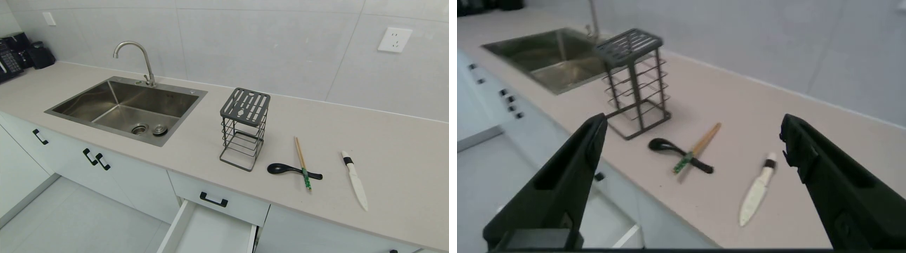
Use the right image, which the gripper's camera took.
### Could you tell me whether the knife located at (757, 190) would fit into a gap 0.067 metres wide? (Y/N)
Y

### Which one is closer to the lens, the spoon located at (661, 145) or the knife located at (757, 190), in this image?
The knife

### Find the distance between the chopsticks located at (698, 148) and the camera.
0.527 metres

